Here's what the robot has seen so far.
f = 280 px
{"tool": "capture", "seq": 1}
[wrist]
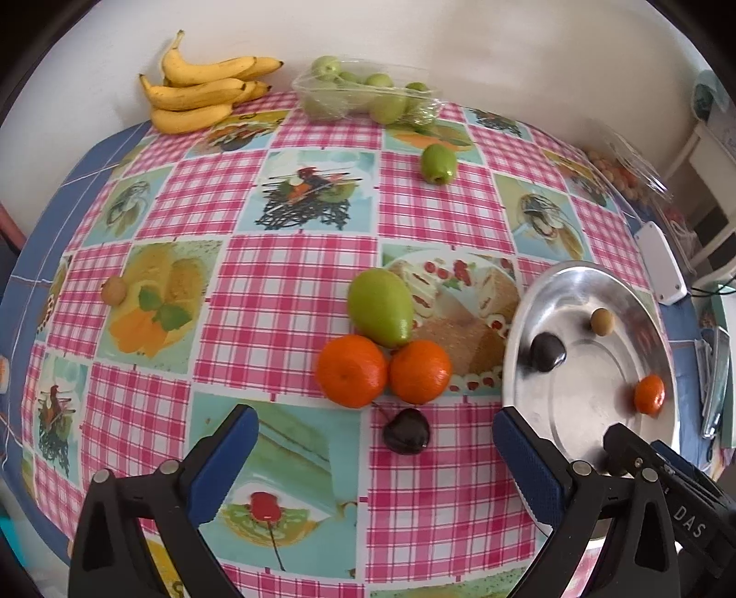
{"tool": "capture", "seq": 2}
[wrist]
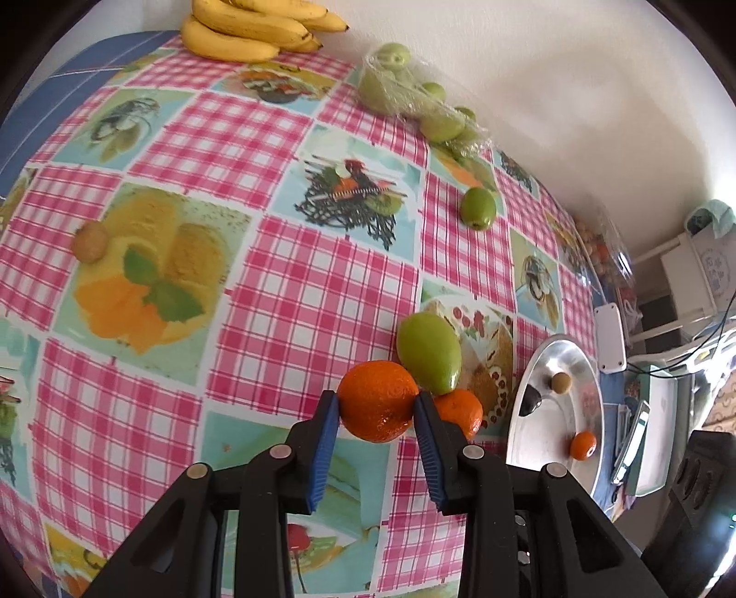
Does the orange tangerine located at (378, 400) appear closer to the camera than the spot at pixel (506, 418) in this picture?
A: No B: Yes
B: Yes
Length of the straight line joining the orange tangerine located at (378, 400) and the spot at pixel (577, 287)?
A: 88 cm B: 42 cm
B: 42 cm
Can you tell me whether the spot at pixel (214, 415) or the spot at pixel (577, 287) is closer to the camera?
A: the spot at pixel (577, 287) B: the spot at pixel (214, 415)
B: the spot at pixel (214, 415)
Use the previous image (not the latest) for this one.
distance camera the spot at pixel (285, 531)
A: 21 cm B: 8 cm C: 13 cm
C: 13 cm
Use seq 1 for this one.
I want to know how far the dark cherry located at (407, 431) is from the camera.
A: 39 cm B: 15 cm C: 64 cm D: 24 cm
B: 15 cm
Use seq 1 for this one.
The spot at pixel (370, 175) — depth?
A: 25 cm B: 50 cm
A: 25 cm
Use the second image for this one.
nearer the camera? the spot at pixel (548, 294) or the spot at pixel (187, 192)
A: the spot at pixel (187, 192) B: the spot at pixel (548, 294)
A: the spot at pixel (187, 192)
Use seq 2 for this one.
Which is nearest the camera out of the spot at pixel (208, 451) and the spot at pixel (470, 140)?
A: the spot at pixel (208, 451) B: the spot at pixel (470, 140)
A: the spot at pixel (208, 451)
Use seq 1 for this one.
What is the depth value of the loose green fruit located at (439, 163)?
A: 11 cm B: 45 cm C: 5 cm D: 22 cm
D: 22 cm
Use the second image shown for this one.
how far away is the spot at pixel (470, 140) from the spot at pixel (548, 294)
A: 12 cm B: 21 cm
B: 21 cm
